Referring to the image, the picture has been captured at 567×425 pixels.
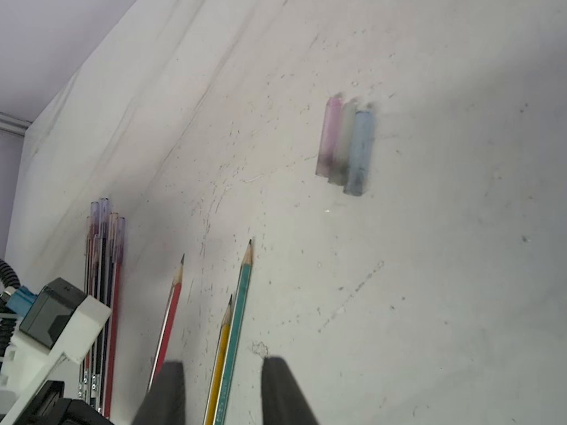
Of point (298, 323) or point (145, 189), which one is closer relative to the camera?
point (298, 323)

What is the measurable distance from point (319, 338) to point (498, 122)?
0.458ft

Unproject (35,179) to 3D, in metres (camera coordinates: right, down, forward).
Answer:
(-0.471, -0.056, 0.630)

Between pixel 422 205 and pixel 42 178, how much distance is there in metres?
0.652

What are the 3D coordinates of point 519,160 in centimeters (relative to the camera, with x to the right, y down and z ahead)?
(10.2, -2.3, 18.3)

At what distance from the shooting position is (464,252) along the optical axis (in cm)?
19.1

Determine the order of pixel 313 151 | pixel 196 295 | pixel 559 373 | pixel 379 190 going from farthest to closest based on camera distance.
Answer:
pixel 196 295
pixel 313 151
pixel 379 190
pixel 559 373

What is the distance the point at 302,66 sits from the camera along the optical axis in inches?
10.53

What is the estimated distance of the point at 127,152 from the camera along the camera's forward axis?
1.361ft

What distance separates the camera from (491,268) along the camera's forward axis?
0.184m

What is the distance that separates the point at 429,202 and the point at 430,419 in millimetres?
92

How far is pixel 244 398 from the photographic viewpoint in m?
0.256

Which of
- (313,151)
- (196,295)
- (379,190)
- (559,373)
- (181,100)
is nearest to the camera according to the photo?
(559,373)

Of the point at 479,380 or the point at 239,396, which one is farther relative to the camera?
the point at 239,396

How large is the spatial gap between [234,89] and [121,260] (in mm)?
210

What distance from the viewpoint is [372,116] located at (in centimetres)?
22.8

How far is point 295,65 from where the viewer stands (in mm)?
271

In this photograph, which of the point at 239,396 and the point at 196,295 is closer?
the point at 239,396

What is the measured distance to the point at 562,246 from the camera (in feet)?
0.563

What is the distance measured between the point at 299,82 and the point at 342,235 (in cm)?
10.9

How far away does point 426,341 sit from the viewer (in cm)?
19.6

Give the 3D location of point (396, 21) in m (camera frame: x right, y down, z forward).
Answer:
(0.067, -0.109, 0.228)

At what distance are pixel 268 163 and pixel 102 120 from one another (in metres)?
0.332
